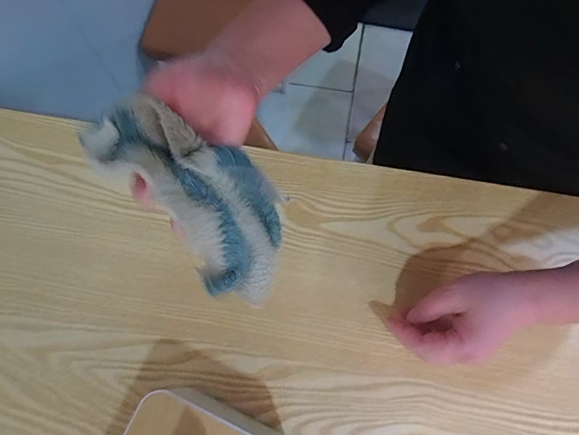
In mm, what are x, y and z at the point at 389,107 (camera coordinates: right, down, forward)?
(153, -167, 584)

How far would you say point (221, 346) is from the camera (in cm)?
38.5

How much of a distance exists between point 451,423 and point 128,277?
35.4 centimetres

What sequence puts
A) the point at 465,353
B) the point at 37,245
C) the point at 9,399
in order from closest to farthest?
the point at 465,353 < the point at 9,399 < the point at 37,245

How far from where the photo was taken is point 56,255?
423mm

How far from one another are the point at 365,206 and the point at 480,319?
171mm

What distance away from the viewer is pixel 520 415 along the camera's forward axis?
0.361 meters

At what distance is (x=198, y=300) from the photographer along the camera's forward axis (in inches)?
15.74

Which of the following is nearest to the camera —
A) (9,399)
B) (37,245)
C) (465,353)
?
(465,353)

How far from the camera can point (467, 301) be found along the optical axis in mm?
315

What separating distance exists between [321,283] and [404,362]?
112 millimetres

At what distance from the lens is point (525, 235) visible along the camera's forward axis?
0.421m

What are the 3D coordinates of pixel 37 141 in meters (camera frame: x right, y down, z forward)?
(-0.311, -0.093, 0.471)

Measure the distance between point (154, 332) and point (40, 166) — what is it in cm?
25.1

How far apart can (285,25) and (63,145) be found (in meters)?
0.322

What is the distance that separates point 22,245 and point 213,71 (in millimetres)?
319

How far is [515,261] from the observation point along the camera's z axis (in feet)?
1.354

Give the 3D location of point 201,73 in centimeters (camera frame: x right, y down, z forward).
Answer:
(-6.2, -10.1, 26.9)

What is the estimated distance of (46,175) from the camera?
0.458 metres

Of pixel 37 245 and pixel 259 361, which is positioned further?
pixel 37 245

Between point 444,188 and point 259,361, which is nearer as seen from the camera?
point 259,361

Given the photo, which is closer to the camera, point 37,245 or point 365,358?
point 365,358

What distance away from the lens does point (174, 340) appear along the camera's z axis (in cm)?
38.8
